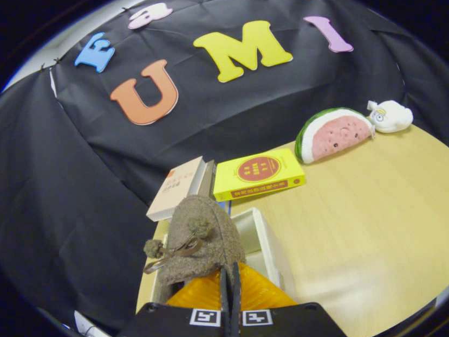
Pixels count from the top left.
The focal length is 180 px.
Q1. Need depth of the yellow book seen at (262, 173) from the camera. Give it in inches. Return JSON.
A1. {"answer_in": 20.6}

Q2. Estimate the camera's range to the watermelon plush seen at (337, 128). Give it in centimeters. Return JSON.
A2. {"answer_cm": 45.8}

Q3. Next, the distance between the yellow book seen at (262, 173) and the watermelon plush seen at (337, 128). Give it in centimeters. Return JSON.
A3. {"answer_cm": 29.9}

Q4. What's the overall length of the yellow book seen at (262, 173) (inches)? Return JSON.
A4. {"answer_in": 10.7}

